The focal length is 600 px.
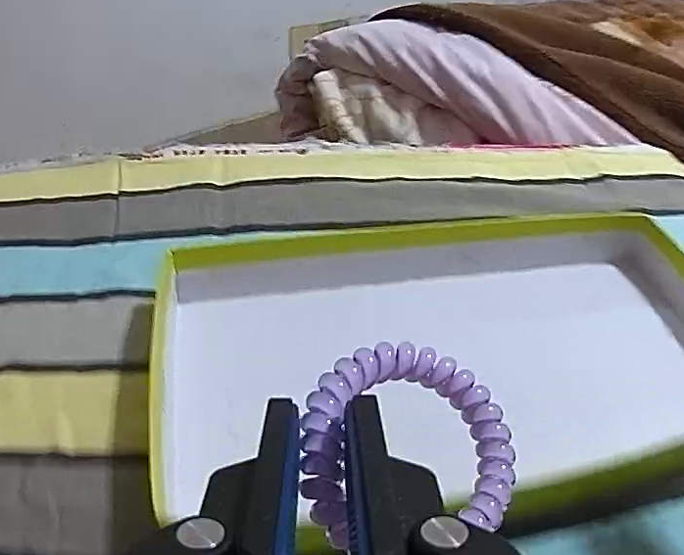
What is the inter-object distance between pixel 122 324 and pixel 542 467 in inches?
8.12

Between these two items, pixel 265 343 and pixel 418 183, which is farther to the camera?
pixel 418 183

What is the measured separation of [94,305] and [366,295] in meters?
0.14

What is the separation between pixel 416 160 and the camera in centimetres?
42.4

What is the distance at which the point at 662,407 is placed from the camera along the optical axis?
255 millimetres

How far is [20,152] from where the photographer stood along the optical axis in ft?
3.61

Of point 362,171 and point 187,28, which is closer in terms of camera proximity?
point 362,171

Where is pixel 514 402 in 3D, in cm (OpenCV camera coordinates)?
(7.7, 5.6, 25.9)

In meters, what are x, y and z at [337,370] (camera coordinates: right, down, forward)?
(-0.001, 0.022, 0.138)

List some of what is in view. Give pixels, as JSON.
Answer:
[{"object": "purple coil bracelet", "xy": [406, 429]}]

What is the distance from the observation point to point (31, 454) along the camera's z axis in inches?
8.64

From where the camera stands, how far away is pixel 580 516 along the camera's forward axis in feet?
0.70

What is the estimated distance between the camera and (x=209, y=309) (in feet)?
0.97

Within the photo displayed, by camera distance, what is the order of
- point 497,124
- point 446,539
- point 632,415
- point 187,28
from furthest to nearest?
point 187,28 > point 497,124 > point 632,415 > point 446,539

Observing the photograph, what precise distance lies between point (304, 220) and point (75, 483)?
0.20 m

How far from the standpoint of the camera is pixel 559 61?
631 millimetres

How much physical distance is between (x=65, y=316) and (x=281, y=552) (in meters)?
0.25

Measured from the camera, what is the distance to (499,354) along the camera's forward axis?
28.2cm
